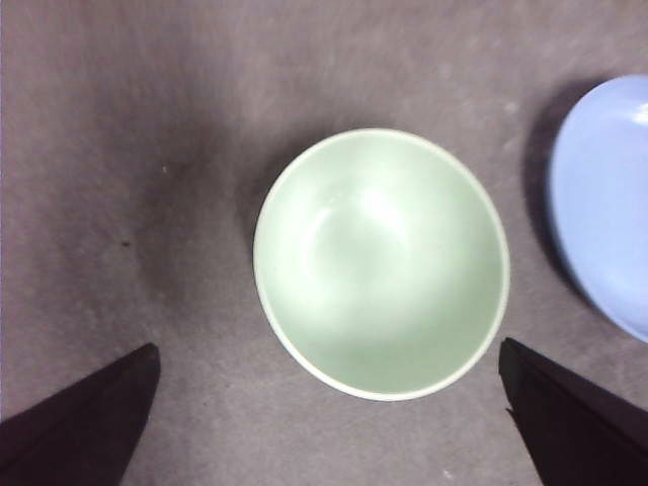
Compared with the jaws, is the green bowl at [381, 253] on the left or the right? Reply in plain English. To bring the tool in line with the green bowl at [381, 253], nudge it right.
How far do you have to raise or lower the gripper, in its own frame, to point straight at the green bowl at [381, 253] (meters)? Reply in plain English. The up/down move of the end effector in its own frame that lines it up with the green bowl at [381, 253] is 0.036 meters down.
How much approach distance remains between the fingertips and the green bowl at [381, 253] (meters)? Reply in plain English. Ignoring sideways offset, the green bowl at [381, 253] is ahead of the fingertips along the tool axis by 0.164 meters.
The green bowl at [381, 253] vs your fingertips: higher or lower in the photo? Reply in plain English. The green bowl at [381, 253] is higher in the photo.
